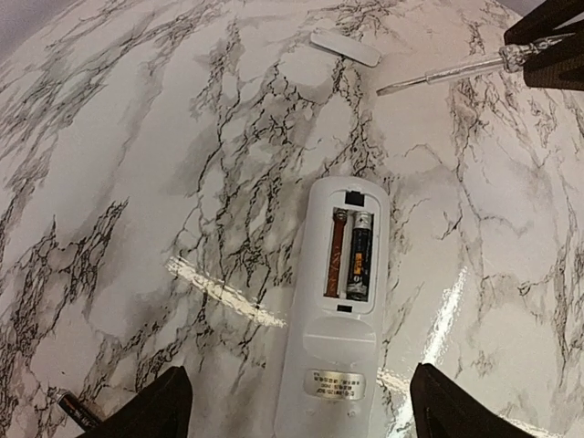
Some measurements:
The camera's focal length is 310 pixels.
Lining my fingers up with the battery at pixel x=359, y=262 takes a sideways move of 2.8 cm to the right.
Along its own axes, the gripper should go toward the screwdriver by 8.4 cm to the right and 11.1 cm up.
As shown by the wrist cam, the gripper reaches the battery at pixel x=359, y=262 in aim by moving up.
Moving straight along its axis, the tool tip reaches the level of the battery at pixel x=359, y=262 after 6.2 cm.
